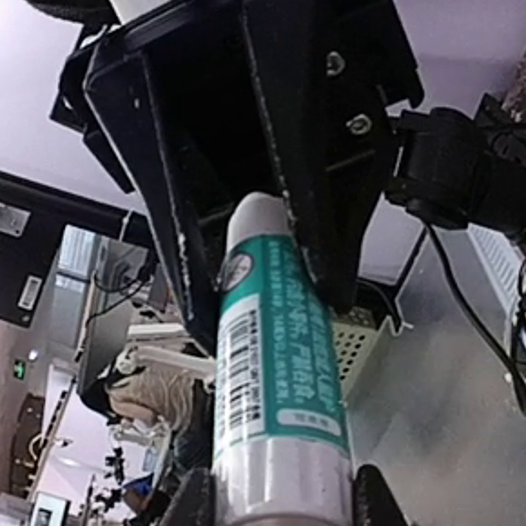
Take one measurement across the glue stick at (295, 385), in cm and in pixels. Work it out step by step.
Actual size ≈ 2.1 cm
Edge pixels: (216, 385), (340, 385)
Size in the image = 340 − 216 = 124 px
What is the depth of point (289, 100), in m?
0.14
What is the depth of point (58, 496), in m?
3.05
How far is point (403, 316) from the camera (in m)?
0.75
